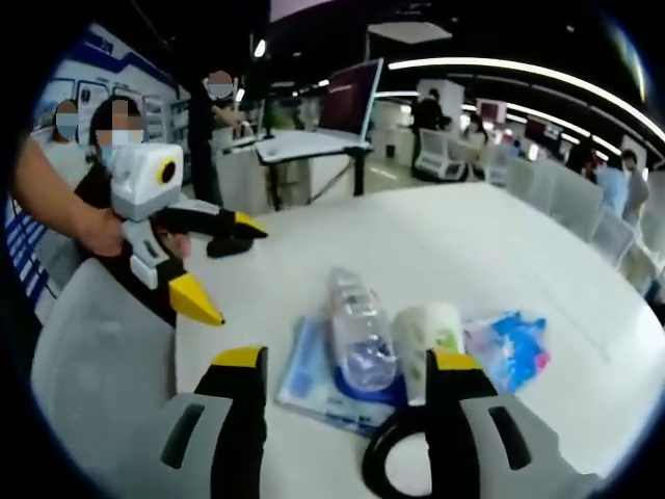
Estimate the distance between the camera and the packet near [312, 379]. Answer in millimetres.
190 mm.

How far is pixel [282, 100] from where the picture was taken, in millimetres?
3753 mm.

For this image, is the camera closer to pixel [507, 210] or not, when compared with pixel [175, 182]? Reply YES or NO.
NO.

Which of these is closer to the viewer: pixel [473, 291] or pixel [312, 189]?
Pixel [473, 291].

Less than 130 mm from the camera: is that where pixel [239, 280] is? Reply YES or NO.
NO.

